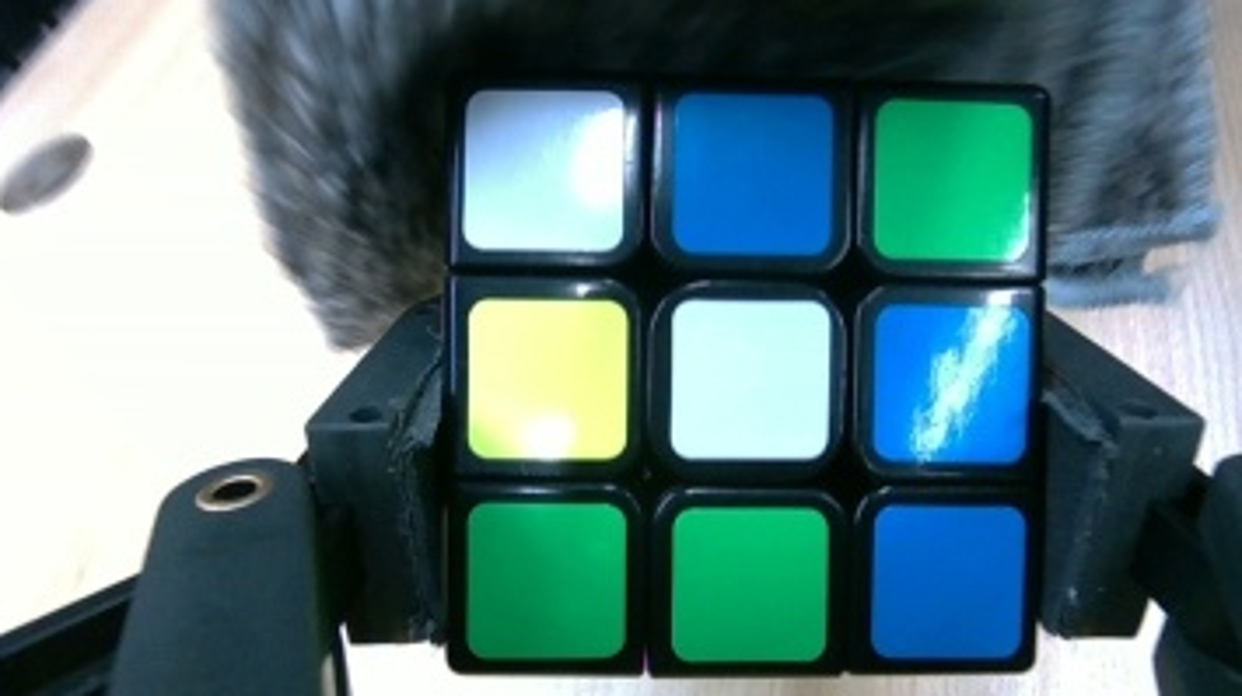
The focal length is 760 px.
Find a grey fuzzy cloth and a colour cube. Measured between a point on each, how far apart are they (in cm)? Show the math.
Grey fuzzy cloth: at (355, 19), depth: about 8.6 cm
Colour cube: at (746, 250), depth: about 8.2 cm
Offset across the image: about 5.2 cm
Depth offset = 8.6 - 8.2 = 0.4 cm
Total distance = sqrt(offset across the image^2 + depth offset^2) = sqrt(5.2^2 + 0.4^2) = 5.2 cm
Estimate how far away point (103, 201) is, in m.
0.34
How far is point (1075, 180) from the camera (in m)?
0.12
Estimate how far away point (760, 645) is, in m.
0.08
